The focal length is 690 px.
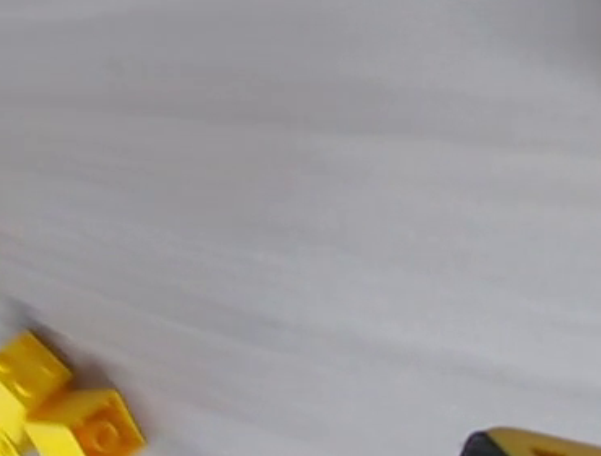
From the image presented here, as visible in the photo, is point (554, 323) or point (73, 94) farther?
point (73, 94)

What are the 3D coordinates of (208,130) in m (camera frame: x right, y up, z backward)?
(-0.028, 0.029, -0.205)

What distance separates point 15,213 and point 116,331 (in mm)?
67

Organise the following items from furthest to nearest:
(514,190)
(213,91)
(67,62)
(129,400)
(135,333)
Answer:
(129,400), (135,333), (67,62), (213,91), (514,190)

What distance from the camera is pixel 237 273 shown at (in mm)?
224

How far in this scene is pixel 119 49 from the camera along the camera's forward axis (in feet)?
0.69

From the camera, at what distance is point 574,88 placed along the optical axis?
148 millimetres

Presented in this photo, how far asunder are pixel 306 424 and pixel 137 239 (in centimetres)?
9.0

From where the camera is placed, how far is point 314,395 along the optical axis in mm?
229

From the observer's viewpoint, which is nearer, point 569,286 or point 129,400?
point 569,286

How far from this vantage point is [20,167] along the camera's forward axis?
0.26 metres

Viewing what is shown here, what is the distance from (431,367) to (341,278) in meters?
0.04

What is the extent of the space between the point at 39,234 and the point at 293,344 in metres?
0.12

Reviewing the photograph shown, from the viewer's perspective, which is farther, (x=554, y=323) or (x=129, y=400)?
(x=129, y=400)

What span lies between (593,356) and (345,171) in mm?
88

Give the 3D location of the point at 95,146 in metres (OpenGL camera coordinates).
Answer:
(-0.072, 0.028, -0.233)

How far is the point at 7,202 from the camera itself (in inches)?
10.78

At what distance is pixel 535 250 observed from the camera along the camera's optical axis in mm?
170

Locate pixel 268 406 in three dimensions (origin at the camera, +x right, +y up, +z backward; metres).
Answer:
(-0.010, -0.065, -0.243)

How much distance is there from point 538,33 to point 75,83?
15.5 centimetres

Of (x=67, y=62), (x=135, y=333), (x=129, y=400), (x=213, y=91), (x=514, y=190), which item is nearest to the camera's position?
(x=514, y=190)

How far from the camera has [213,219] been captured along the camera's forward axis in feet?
0.72

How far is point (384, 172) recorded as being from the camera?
182 mm
